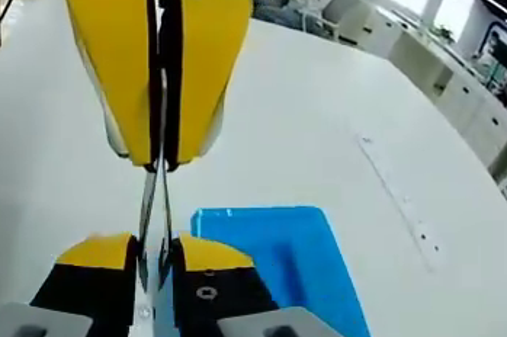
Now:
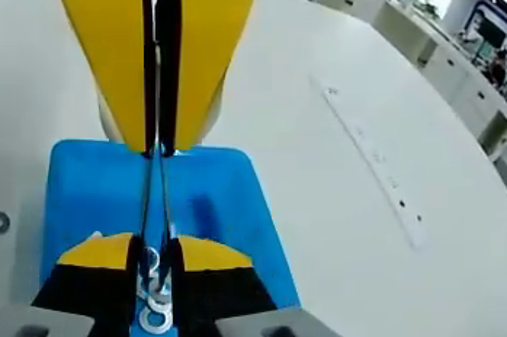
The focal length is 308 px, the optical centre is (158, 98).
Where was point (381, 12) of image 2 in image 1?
[399, 42]
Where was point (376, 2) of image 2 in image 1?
[394, 31]
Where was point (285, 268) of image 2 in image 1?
[351, 289]
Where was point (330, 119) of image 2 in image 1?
[366, 167]
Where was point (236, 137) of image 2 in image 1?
[298, 189]
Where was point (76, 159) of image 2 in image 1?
[207, 224]
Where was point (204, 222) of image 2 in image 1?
[285, 261]
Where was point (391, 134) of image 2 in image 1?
[414, 176]
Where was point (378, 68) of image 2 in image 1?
[402, 111]
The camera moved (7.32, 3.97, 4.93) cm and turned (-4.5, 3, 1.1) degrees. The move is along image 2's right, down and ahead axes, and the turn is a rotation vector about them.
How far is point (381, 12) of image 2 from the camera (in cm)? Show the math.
In image 1: (399, 42)
Lens distortion: too large to triangulate
Estimated depth ≈ 223.9 cm
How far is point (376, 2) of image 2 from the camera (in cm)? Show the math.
In image 1: (394, 31)
Lens distortion: too large to triangulate
Estimated depth ≈ 231.8 cm
